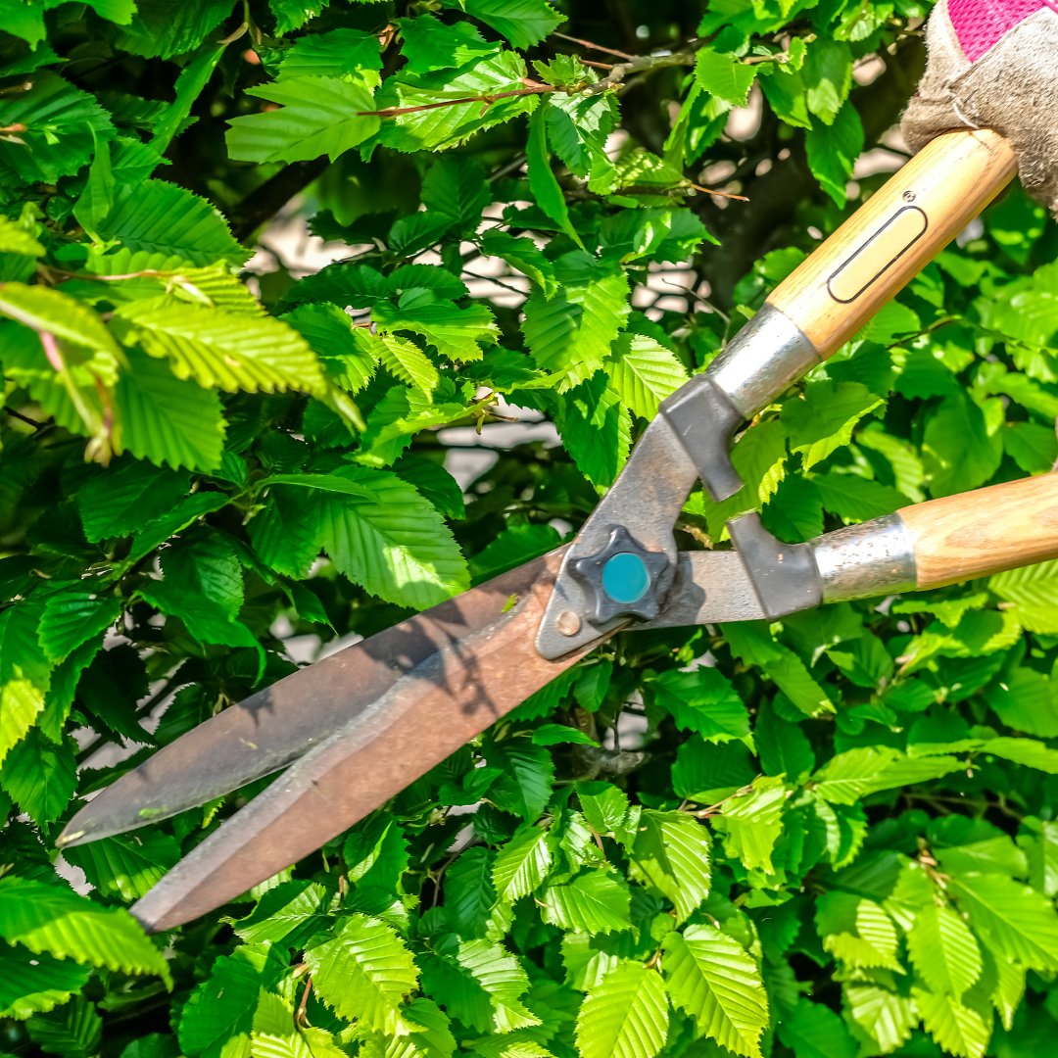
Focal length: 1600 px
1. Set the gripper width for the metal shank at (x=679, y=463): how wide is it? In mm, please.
40 mm
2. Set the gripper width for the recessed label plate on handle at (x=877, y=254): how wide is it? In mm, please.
14 mm
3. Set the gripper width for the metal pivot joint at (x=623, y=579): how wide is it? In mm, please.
40 mm
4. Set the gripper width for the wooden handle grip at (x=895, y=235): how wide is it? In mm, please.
33 mm
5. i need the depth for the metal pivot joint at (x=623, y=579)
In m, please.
0.64 m
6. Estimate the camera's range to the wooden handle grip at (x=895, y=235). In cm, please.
63 cm
